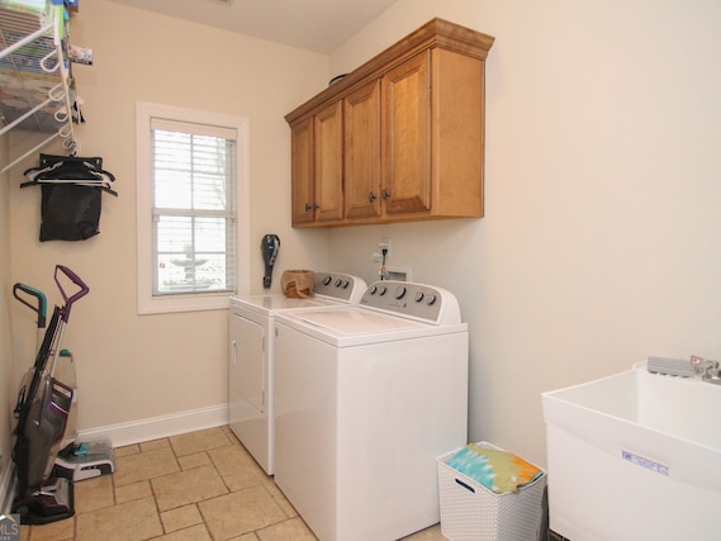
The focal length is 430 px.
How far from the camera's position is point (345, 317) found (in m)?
2.19

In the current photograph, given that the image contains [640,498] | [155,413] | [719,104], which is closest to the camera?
[640,498]

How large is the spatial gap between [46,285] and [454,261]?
7.93 ft

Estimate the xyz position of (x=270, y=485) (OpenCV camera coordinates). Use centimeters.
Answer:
(-49, 116, 228)

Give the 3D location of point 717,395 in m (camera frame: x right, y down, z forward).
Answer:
(0.99, 0.35, 1.22)

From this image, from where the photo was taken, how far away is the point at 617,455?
1.06m

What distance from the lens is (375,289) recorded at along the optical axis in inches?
98.1

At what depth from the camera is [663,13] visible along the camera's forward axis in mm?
1466

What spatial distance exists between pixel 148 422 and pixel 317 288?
4.78 feet

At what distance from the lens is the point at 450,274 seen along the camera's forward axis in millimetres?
2337

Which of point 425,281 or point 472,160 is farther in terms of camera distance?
point 425,281

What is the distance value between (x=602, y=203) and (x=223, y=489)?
2256mm

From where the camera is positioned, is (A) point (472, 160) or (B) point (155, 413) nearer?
(A) point (472, 160)

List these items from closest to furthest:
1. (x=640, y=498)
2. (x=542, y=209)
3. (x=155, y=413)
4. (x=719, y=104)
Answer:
(x=640, y=498) → (x=719, y=104) → (x=542, y=209) → (x=155, y=413)

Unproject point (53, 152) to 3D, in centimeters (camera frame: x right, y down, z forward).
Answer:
(-186, -71, 251)

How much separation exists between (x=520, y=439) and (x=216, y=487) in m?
1.58

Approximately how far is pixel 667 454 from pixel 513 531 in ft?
3.06

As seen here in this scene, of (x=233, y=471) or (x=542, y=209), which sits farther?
(x=233, y=471)

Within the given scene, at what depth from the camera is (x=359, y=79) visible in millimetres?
2378

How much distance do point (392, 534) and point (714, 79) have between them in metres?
2.04

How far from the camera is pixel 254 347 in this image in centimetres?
248

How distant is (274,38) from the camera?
3155 millimetres

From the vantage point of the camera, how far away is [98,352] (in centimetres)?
268
